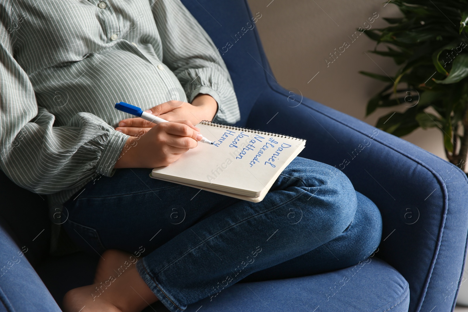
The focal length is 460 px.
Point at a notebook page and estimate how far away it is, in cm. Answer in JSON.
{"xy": [231, 160], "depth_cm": 71.9}
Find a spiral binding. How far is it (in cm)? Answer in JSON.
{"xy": [248, 129], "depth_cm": 78.6}
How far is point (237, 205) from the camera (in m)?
0.719
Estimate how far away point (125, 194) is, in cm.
73.7
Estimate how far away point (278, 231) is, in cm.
70.0
